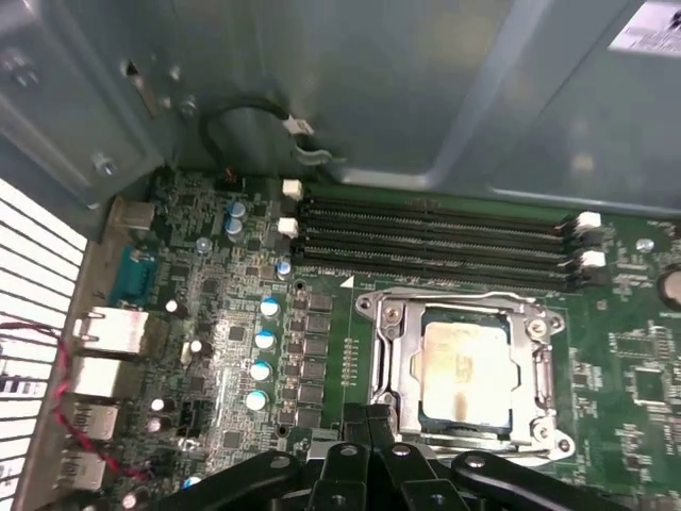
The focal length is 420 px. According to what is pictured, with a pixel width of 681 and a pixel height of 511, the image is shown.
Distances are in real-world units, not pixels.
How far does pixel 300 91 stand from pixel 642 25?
4.39 inches

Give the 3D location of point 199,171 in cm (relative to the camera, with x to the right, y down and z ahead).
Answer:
(-7.3, -4.6, 22.1)

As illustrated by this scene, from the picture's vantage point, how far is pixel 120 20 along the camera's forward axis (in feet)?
0.402

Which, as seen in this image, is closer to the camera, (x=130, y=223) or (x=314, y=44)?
(x=314, y=44)

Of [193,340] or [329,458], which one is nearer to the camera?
[329,458]

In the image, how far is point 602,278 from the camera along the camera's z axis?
196 mm

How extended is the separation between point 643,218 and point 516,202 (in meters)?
0.071

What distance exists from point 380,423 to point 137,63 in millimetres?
141

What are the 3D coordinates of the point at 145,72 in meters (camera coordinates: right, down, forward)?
(-0.065, -0.063, 0.141)

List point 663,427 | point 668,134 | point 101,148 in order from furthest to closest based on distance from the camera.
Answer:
point 663,427
point 668,134
point 101,148

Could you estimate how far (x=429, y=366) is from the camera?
190 millimetres

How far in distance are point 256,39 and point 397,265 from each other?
11.7 centimetres

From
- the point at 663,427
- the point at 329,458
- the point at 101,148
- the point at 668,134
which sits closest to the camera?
the point at 329,458

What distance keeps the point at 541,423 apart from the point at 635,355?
64 millimetres

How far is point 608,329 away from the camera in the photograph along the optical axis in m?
0.207

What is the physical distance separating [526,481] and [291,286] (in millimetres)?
131

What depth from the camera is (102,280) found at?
0.179 meters

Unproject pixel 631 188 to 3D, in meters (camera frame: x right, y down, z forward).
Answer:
(0.144, -0.035, 0.205)

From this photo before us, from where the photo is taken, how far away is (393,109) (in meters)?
0.170

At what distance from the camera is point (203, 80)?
0.160 m

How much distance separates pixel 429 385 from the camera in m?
0.187

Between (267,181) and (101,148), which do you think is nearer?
(101,148)

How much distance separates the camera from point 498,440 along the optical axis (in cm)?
18.3
